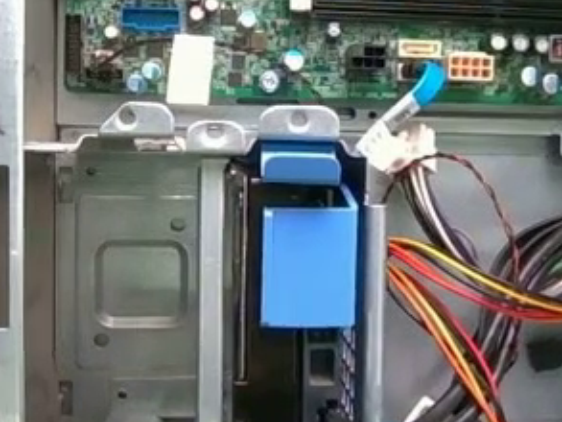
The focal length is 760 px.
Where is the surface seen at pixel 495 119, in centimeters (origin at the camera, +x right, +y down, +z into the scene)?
(9.1, -3.9, 31.8)

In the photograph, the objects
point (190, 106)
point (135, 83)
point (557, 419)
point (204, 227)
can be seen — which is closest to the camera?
point (204, 227)

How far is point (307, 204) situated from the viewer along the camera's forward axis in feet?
0.542

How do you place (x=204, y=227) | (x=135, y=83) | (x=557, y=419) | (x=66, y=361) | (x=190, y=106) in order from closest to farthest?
(x=204, y=227)
(x=190, y=106)
(x=135, y=83)
(x=66, y=361)
(x=557, y=419)

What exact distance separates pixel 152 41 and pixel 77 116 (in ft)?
0.144

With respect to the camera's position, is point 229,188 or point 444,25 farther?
point 444,25

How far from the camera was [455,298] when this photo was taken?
0.988ft

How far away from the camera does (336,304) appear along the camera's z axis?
166 mm

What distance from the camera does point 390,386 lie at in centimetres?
32.8

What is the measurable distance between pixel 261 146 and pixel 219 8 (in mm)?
147

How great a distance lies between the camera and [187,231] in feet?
1.030

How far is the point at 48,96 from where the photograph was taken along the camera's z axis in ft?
0.950

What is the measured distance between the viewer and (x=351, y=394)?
176 millimetres

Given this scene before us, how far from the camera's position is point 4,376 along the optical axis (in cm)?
15.1

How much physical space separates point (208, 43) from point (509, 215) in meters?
0.156

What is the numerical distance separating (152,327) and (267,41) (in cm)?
12.6

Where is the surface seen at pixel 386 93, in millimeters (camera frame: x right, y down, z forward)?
(43, -48, 304)

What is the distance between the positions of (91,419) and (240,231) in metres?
0.183

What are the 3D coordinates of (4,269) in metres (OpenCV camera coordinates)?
(-0.054, 0.011, 0.150)

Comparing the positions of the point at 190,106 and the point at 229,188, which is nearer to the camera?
the point at 229,188

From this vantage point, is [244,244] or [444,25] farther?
[444,25]

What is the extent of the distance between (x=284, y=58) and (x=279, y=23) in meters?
0.015

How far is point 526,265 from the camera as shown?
27.8 cm
